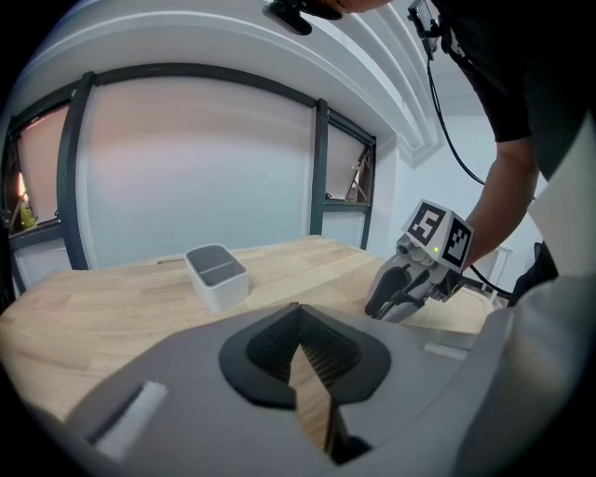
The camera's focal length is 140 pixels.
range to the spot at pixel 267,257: 0.478 metres
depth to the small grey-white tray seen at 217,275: 0.261 metres
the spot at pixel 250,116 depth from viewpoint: 0.731 metres
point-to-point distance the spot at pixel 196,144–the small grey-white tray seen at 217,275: 0.810 metres
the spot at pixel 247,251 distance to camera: 0.523 metres
